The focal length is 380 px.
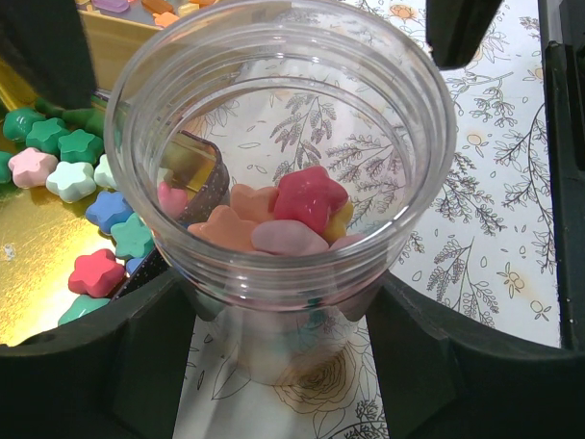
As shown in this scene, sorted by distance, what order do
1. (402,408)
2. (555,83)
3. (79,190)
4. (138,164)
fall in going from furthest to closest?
1. (555,83)
2. (79,190)
3. (402,408)
4. (138,164)

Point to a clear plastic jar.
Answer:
[283, 105]

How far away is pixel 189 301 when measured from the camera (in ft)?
0.428

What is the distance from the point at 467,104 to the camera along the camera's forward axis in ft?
0.835

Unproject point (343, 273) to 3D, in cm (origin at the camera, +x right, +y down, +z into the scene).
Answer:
(1.0, 1.0, 7.1)

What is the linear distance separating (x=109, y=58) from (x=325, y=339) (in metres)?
0.213

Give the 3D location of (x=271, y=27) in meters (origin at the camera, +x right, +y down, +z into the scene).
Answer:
(-0.005, -0.047, 0.092)

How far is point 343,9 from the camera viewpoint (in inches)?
3.35

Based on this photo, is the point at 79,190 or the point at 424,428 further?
the point at 79,190

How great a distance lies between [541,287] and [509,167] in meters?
0.076

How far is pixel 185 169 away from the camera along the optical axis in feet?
0.358

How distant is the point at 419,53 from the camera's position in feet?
0.259

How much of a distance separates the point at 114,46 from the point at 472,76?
0.783 ft

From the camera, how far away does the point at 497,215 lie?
0.686 ft

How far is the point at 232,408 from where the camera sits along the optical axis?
153mm

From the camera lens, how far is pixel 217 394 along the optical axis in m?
0.156

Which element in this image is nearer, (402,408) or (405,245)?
(402,408)
